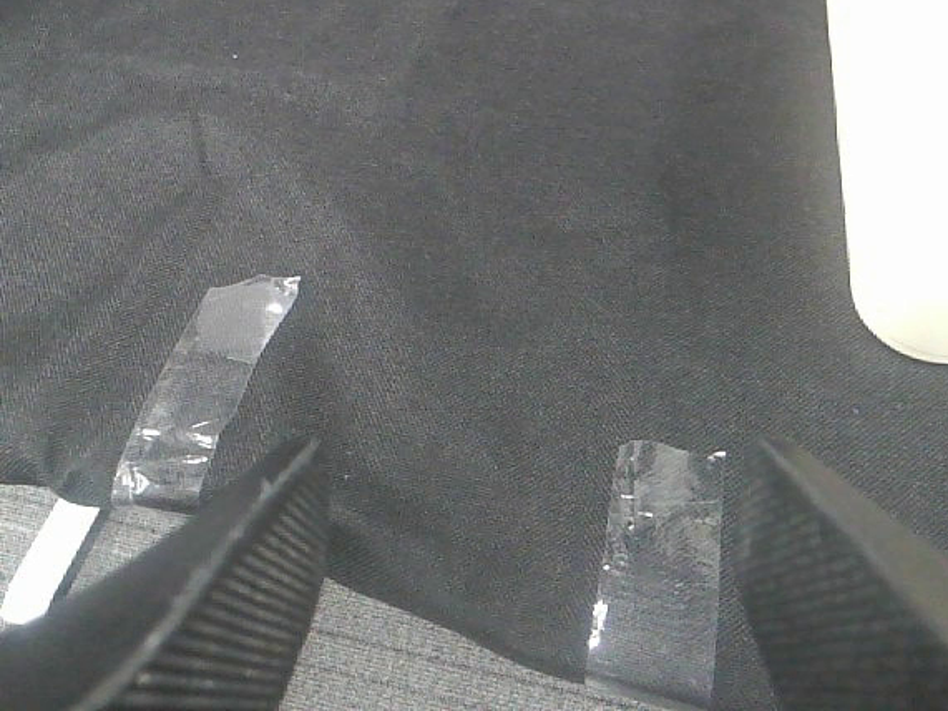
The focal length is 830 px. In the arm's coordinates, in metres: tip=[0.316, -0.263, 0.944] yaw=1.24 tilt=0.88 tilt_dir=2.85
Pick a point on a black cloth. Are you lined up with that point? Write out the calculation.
Black cloth: pixel (533, 150)
Going straight down, the gripper lands at: (545, 655)
Offset right in the picture: about -0.003 m
Offset up in the picture: about 0.244 m
Picture right, in the arm's axes = (cos(yaw), sin(yaw)) = (cos(1.24), sin(1.24)) = (0.325, 0.946)
Picture up, in the arm's axes = (-sin(yaw), cos(yaw)) = (-0.946, 0.325)
Move = offset right * picture right + offset up * picture up = -0.003 * (0.325, 0.946) + 0.244 * (-0.946, 0.325) = (-0.232, 0.076) m
Goal = tip + move = (0.316, -0.263) + (-0.232, 0.076) = (0.084, -0.187) m
Distance to move = sqrt((-0.232)^2 + 0.076^2) = 0.244 m
Lined up (within 0.02 m)? 0.244 >= 0.02, so no
